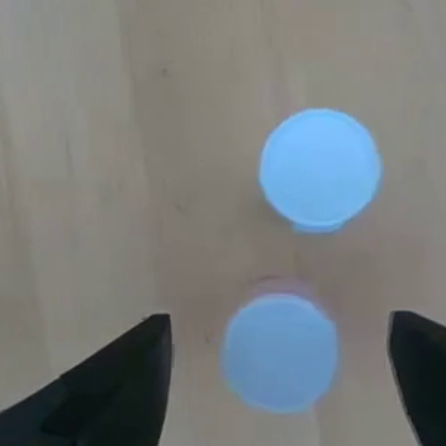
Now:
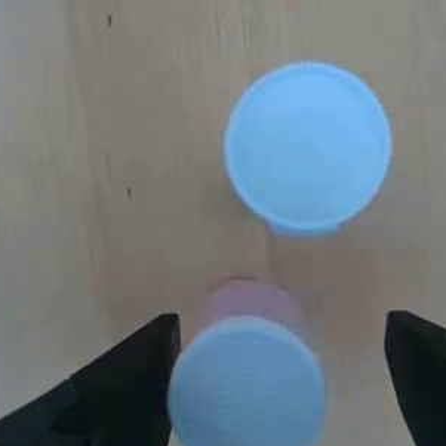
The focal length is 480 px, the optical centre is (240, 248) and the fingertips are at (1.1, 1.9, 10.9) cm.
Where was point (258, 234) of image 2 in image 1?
[285, 240]
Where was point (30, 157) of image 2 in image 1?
[103, 188]
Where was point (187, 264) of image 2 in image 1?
[229, 267]
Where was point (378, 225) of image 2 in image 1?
[382, 229]
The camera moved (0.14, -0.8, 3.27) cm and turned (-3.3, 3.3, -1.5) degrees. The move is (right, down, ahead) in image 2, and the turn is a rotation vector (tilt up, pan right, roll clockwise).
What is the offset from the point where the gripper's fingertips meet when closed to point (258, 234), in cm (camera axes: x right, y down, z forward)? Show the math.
In image 1: (285, 240)
Lens distortion: small
With the camera's turn undone = (285, 240) rotated by (3.3, -3.3, 1.5) degrees = (258, 213)
Shift in y = 213 - 234 = -21 px
Pixels from centre = 213 - 248 = -35 px
Depth = (focal length * move down - pixels from centre * move ahead) / shift = (480 * (-0.8) - (-35) * 3.27) / (-21) = (-384 - (-114.45)) / (-21) = -269.55 / (-21) = 12.8 cm
Right of the camera = (x - centre x) * depth / focal length = (258 - 240) * 12.8 / 480 = 0.5 cm
Down from the camera = (y - centre y) * depth / focal length = (234 - 248) * 12.8 / 480 = -0.4 cm
From the fingertips = (right, down, depth) - fingertips = (0.5, -0.4, 12.8) - (1.1, 1.9, 10.9) = (-0.6, -2.3, 1.9) cm
Would the fingertips close on that exact spot? no
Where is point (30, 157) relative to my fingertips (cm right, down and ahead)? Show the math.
In image 1: (103, 188)
Lens distortion: small
With the camera's turn undone = (103, 188) rotated by (3.3, -3.3, 1.5) degrees = (73, 154)
Shift in x = 73 - 30 = 43 px
Pixels from centre = 73 - 240 = -167 px
Depth = (focal length * move right - pixels from centre * move ahead) / shift = (480 * 0.14 - (-167) * 3.27) / 43 = (67.2 - (-546.09)) / 43 = 613.29 / 43 = 14.3 cm
Right of the camera = (x - centre x) * depth / focal length = (30 - 240) * 14.3 / 480 = -6.3 cm
Down from the camera = (y - centre y) * depth / focal length = (157 - 248) * 14.3 / 480 = -2.7 cm
From the fingertips = (right, down, depth) - fingertips = (-6.3, -2.7, 14.3) - (1.1, 1.9, 10.9) = (-7.4, -4.6, 3.4) cm
Would the fingertips close on that exact spot? no
